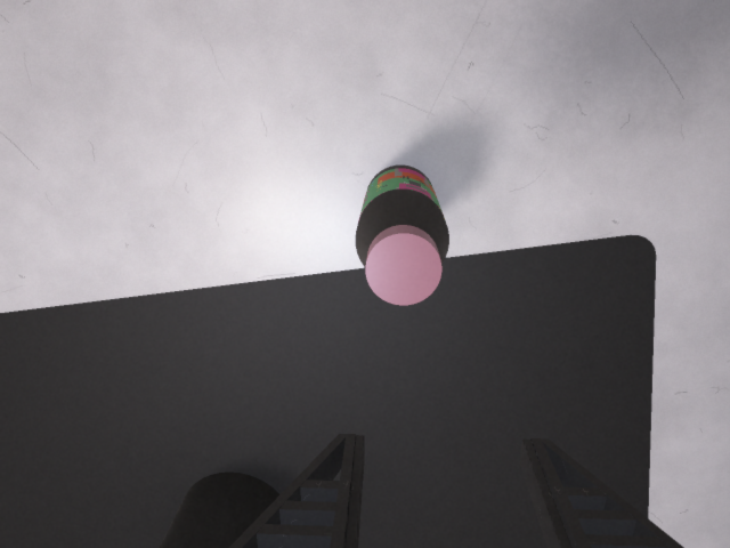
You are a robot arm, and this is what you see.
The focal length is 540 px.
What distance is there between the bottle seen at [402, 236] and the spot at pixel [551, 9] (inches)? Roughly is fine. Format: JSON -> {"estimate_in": 7}
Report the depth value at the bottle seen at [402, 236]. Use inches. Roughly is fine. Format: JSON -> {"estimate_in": 8}
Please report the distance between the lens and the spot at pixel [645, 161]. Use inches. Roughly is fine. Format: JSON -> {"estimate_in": 13}
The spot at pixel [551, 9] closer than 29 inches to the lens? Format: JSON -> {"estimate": true}
